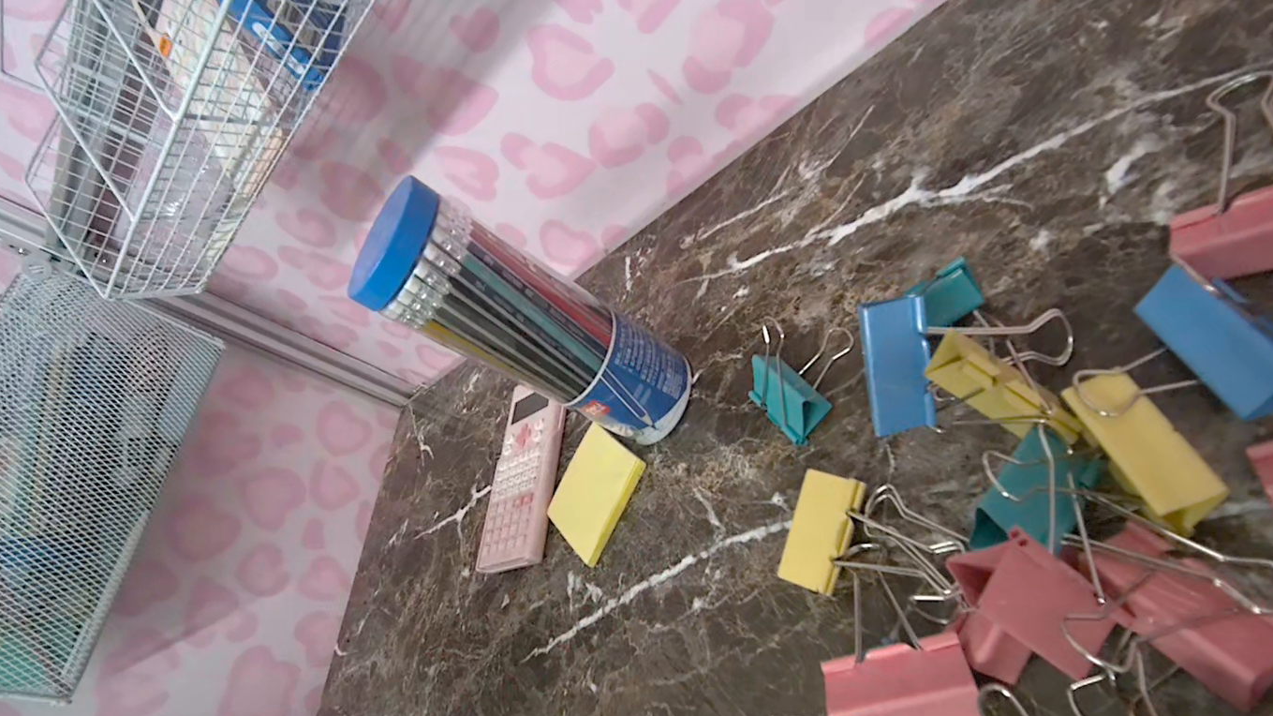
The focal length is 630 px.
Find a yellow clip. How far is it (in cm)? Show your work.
Location: (1163, 472)
Opposite edges: (1112, 474), (1170, 424)
Size in the image = √((1170 − 1112)² + (474 − 424)²) = 77 px
True size ≈ 2.4 cm
Depth = focal length × true size / size in the image = 630 × 2.4 / 77 = 19.6 cm
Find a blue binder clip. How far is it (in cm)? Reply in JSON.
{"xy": [1238, 351], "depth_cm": 19.5}
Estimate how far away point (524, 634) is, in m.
0.464
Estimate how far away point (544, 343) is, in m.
0.360
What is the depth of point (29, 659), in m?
0.528
